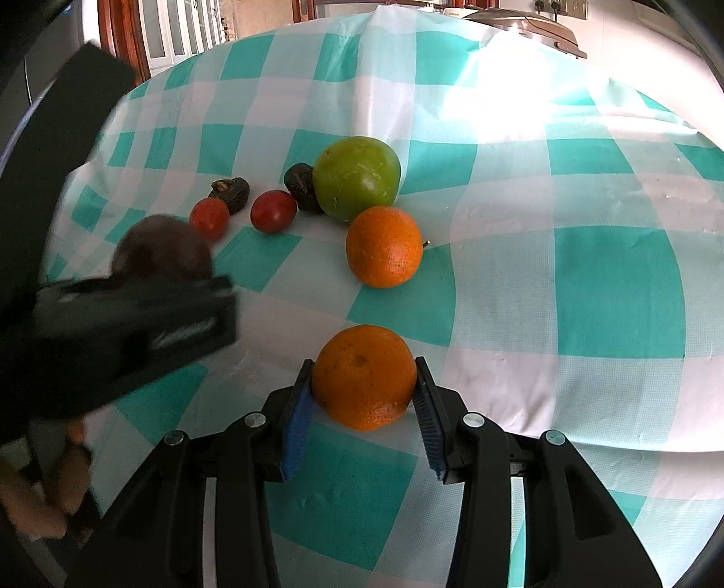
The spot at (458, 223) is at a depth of 15.3 centimetres.
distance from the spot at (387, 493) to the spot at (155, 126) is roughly 43.6 centimetres
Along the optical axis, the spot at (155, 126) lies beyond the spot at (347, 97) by 3.6 centimetres.
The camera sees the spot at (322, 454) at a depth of 10.2 centimetres.
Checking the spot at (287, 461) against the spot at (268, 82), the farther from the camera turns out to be the spot at (268, 82).
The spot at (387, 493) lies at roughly 9.1 centimetres from the camera.
